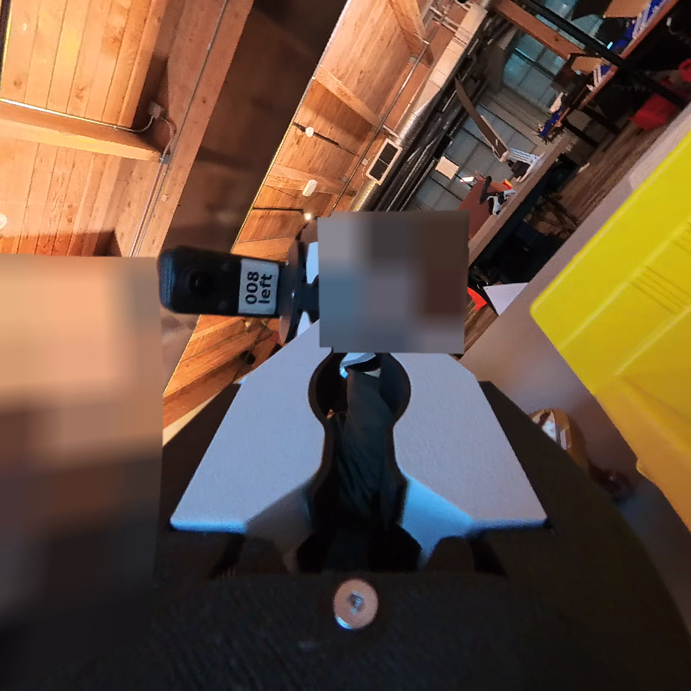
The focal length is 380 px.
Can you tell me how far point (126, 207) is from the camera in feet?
11.42

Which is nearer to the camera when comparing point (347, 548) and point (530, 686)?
point (530, 686)

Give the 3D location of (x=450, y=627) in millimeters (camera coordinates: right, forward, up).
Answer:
(13, 48, -36)

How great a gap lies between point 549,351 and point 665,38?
3661mm

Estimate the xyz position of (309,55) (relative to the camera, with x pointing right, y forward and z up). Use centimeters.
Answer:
(-26.3, 290.1, 224.0)

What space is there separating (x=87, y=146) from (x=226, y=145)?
101.9cm

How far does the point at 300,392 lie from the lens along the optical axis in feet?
0.30

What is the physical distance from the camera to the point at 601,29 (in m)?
3.76

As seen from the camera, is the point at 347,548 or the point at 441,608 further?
the point at 347,548

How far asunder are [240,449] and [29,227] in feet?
12.51

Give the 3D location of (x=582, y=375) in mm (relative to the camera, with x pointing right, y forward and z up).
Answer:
(123, 190, -16)

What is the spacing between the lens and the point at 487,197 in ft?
6.27

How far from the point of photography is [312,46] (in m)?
2.87

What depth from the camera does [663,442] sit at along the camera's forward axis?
0.13 meters

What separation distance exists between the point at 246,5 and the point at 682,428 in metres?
3.53

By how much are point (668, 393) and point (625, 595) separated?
17.0 centimetres

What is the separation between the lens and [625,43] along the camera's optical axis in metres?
2.82

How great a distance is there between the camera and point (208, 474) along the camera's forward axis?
2.90 inches

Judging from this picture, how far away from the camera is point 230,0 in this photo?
2.63 metres

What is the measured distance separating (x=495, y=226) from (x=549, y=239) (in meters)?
0.26
